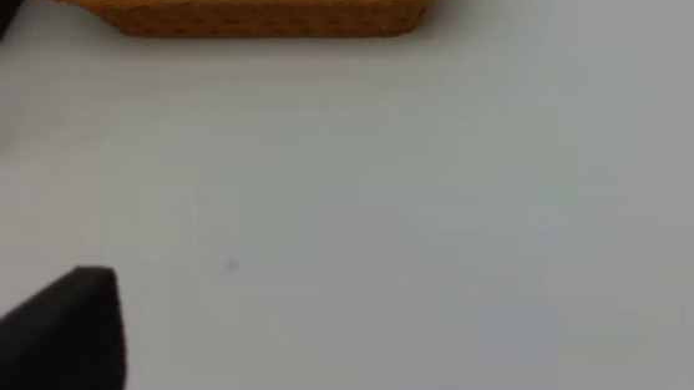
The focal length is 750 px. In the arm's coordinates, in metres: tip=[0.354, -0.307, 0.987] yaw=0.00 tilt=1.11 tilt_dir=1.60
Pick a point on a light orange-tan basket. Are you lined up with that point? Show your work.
Light orange-tan basket: at (249, 13)
Going straight down, the gripper lands: below the picture
Error right in the picture ≈ -0.117 m
Error up in the picture ≈ 0.339 m
Picture right, in the arm's axes = (cos(yaw), sin(yaw)) = (cos(0.00), sin(0.00)) = (1.000, 0.000)
Picture up, in the arm's axes = (-sin(yaw), cos(yaw)) = (0.000, 1.000)
Move = error right * picture right + error up * picture up = -0.117 * (1.000, 0.000) + 0.339 * (0.000, 1.000) = (-0.117, 0.339) m
Target = tip + move = (0.354, -0.307) + (-0.117, 0.339) = (0.237, 0.032) m
Length of the move = sqrt((-0.117)^2 + 0.339^2) = 0.359 m
Lined up (within 0.02 m)? 0.359 >= 0.02, so no
